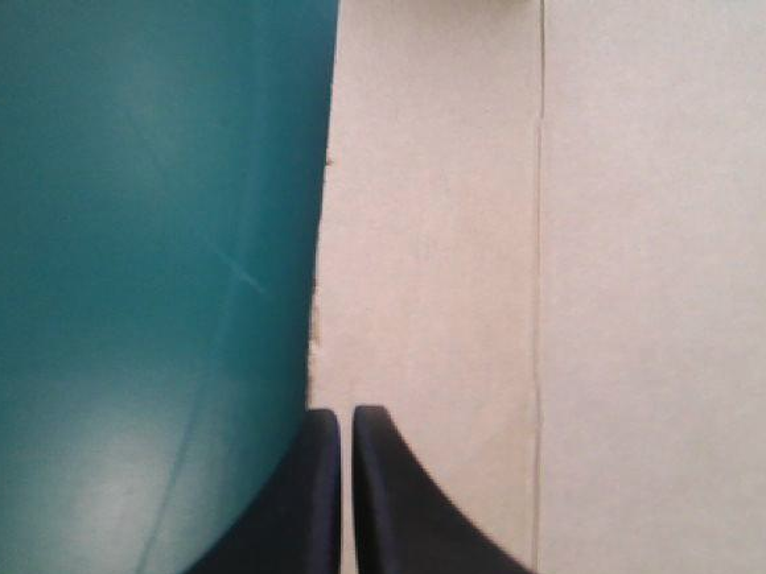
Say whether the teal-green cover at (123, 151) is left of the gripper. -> yep
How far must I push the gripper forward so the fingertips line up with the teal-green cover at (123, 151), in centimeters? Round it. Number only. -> 23
